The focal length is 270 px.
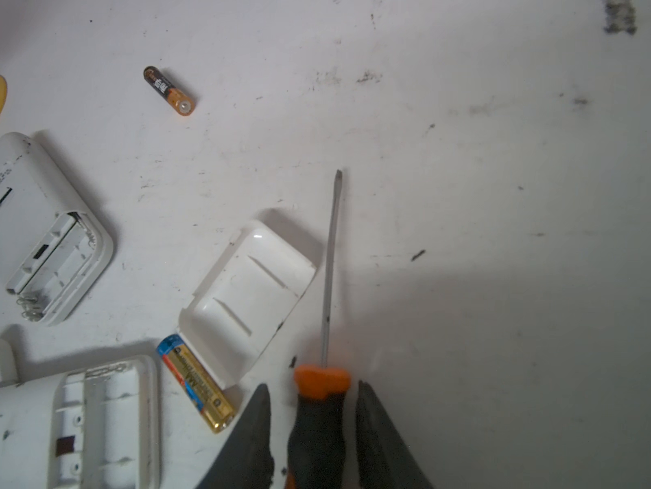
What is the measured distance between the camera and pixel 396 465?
6.3 centimetres

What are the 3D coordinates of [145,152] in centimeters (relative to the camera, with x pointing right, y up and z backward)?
(-10.6, 5.1, -15.5)

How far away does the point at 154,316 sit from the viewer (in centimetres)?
12.7

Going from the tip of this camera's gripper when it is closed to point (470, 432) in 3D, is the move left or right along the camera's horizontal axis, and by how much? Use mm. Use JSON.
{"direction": "right", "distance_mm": 52}

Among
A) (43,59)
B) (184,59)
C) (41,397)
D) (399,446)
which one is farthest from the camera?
(43,59)

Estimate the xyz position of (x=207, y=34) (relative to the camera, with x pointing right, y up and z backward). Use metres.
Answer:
(-0.075, 0.125, -0.169)

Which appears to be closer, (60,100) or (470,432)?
(470,432)

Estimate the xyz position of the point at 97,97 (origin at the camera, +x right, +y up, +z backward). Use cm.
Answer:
(-15.7, 9.5, -18.0)

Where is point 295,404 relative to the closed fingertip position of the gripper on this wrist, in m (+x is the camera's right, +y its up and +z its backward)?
(-0.006, -0.008, -0.010)

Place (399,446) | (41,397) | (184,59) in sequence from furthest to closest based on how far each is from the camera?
(184,59) > (41,397) > (399,446)

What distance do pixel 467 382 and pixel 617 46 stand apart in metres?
0.133

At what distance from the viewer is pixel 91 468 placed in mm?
108

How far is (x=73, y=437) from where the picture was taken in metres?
0.108

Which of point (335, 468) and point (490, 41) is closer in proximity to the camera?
point (335, 468)

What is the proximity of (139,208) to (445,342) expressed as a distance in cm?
16.0

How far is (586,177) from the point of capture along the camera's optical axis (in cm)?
10.1

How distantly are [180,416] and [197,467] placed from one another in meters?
0.019

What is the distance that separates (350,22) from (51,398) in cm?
21.6

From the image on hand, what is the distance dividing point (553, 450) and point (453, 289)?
5.0 centimetres

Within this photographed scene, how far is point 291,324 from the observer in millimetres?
113

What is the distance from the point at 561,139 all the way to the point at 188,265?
162 millimetres

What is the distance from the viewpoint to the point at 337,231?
0.117 m

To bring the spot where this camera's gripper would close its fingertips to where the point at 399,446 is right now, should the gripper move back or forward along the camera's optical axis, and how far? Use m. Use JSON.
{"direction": "back", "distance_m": 0.026}

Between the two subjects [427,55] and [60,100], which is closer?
[427,55]

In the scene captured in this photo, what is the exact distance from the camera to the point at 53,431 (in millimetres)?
108

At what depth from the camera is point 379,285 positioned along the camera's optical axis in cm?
10.8

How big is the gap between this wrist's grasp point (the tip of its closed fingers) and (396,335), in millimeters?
37
